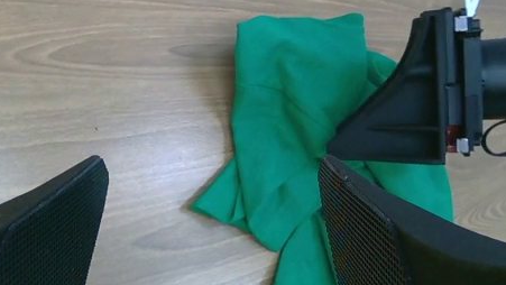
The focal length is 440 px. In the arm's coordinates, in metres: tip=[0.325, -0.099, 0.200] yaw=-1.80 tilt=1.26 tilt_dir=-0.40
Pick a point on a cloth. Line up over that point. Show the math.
Cloth: pixel (306, 71)
Where the gripper would land: (93, 211)
Gap right in the picture ≈ 0.142 m
Gap up in the picture ≈ 0.111 m
Picture right, in the arm's axes = (cos(yaw), sin(yaw)) = (cos(-1.80), sin(-1.80)) = (-0.227, -0.974)
Picture up, in the arm's axes = (-sin(yaw), cos(yaw)) = (0.974, -0.227)
Move = gap right × picture right + gap up × picture up = 0.142 × (-0.227, -0.974) + 0.111 × (0.974, -0.227) = (0.076, -0.164) m
Target = tip + move = (0.325, -0.099) + (0.076, -0.164) = (0.401, -0.263) m
Length of the move = √(0.076² + (-0.164)²) = 0.181 m
Already lined up (within 0.02 m)? 0.181 ≥ 0.02, so no
